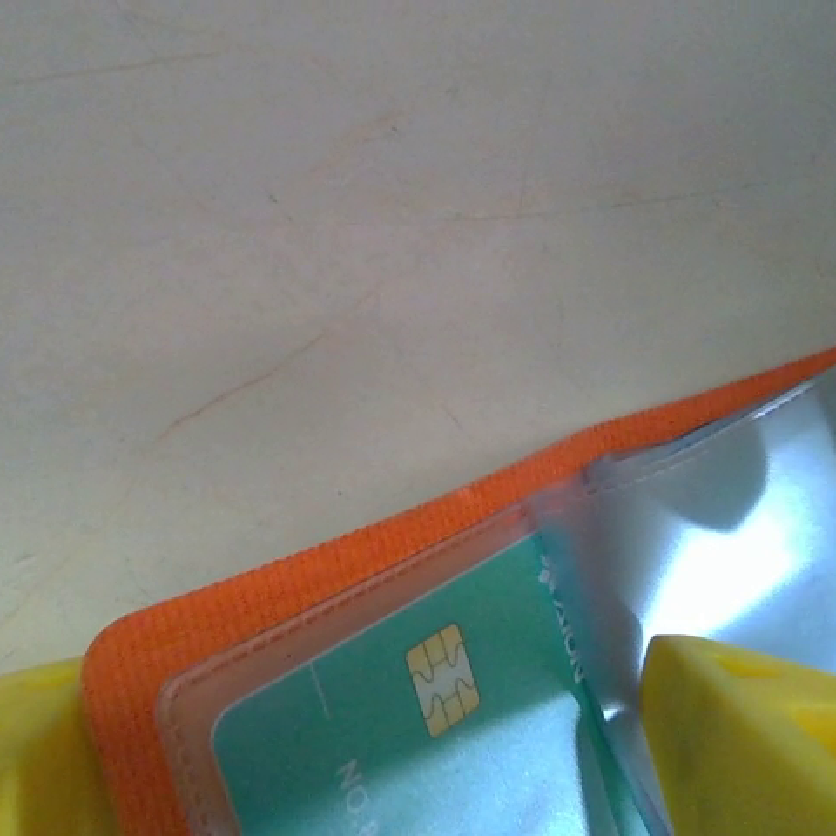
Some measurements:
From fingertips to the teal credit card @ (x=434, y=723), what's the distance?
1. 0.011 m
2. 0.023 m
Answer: 1
